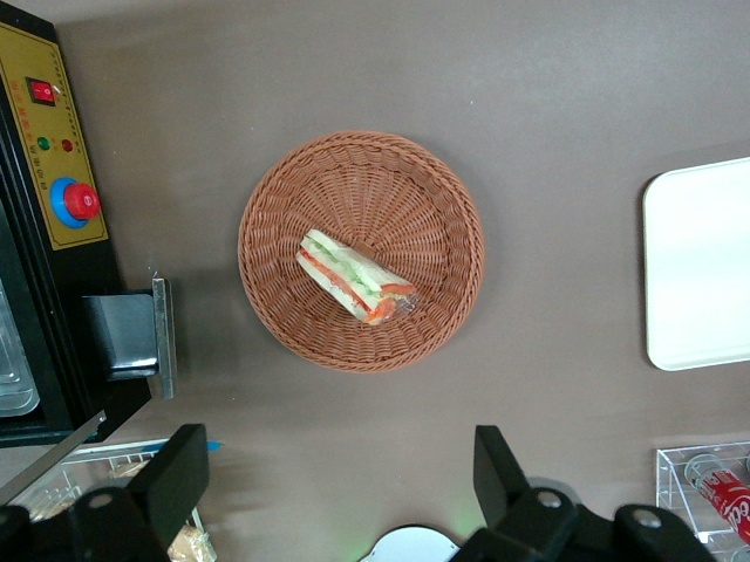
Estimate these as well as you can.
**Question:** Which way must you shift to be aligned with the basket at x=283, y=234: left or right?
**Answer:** left

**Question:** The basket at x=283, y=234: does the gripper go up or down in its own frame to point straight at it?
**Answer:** Move up.

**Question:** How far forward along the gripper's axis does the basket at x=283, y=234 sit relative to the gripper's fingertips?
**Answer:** Estimated 428mm.

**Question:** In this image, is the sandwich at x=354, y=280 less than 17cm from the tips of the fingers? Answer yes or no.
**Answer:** no

